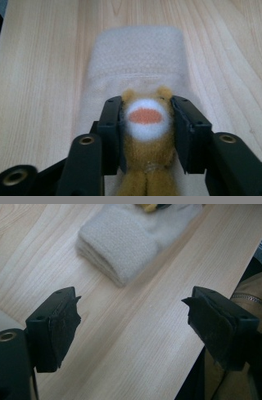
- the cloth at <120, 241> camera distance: 17.4 centimetres
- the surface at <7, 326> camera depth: 16.0 centimetres
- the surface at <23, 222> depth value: 20.3 centimetres
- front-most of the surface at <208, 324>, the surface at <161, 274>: the surface at <208, 324>
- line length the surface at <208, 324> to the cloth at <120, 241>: 12.1 centimetres
